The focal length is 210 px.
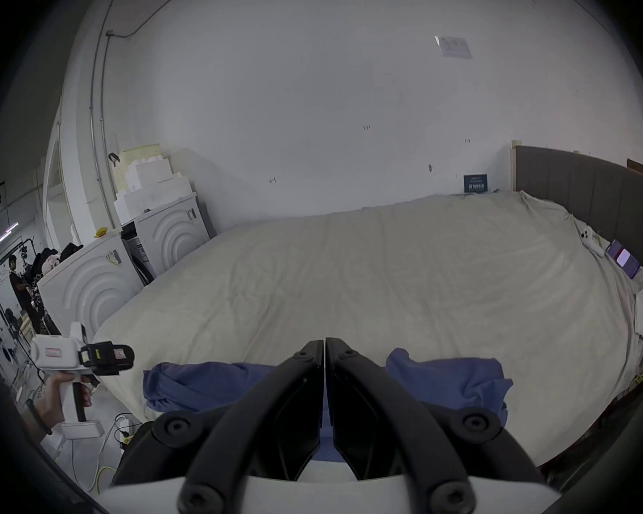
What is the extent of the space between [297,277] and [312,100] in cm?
104.8

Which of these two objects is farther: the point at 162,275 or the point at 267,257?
the point at 162,275

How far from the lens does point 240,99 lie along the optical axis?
1035 millimetres

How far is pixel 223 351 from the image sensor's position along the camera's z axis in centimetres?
39.1

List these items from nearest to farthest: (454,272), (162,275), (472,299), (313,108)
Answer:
1. (472,299)
2. (454,272)
3. (162,275)
4. (313,108)

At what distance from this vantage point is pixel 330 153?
3.696 ft

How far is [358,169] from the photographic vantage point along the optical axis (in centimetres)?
114.0

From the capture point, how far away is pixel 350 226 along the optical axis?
0.901 m

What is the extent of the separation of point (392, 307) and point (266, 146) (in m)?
1.215

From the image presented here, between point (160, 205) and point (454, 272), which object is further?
point (160, 205)

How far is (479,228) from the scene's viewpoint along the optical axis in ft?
1.982

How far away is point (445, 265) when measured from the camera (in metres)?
0.484

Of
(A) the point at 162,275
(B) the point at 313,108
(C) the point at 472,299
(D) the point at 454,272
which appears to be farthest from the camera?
(B) the point at 313,108

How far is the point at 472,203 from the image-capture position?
2.692 ft

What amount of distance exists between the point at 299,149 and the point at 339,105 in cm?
36.2

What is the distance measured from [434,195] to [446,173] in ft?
0.538

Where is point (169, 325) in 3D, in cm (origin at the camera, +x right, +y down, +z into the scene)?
(-45.9, 21.0, 49.6)

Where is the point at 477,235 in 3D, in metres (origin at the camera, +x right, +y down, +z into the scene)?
(0.522, -0.067, 0.565)

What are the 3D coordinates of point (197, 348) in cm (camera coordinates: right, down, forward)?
(-29.4, 21.9, 40.6)

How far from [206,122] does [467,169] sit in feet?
5.866

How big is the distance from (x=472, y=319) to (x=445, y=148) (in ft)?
3.571

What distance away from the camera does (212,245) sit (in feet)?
3.592

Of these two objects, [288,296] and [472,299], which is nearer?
[472,299]
